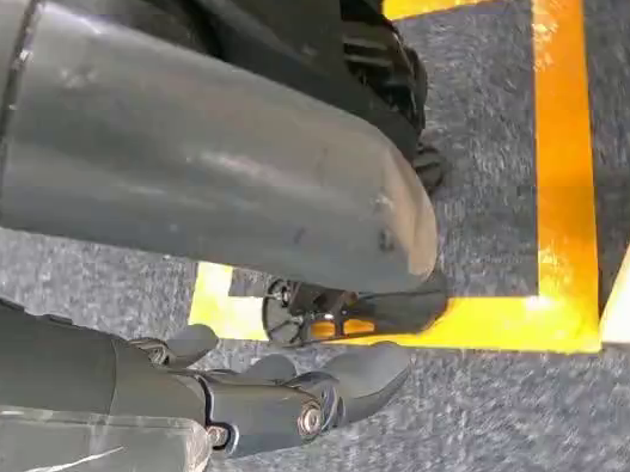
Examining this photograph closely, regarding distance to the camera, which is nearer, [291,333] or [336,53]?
[336,53]

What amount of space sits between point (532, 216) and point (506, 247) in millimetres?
47

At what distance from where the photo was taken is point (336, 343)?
633 millimetres

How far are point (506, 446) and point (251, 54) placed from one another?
19.04 inches

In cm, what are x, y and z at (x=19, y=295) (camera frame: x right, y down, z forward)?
(-48.9, 10.0, 81.9)

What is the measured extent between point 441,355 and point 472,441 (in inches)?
3.63

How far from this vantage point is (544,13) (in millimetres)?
704

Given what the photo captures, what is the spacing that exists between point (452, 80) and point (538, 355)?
14.67 inches

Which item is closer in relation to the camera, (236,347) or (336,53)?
(336,53)

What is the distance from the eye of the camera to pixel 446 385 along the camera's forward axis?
0.577 meters

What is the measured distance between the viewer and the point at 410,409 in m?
0.580

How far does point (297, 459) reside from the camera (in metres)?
0.596

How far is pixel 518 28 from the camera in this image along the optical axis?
71.0 cm

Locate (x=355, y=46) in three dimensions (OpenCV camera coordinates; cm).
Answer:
(2.0, -9.6, 26.3)

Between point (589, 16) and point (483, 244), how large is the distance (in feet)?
1.096

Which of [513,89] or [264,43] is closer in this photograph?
[264,43]

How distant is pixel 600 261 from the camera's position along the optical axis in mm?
571

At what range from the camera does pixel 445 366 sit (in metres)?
0.586

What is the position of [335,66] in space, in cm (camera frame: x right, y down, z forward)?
(0.9, -7.9, 24.1)

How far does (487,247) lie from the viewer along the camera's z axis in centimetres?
61.6

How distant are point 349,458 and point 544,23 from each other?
601mm
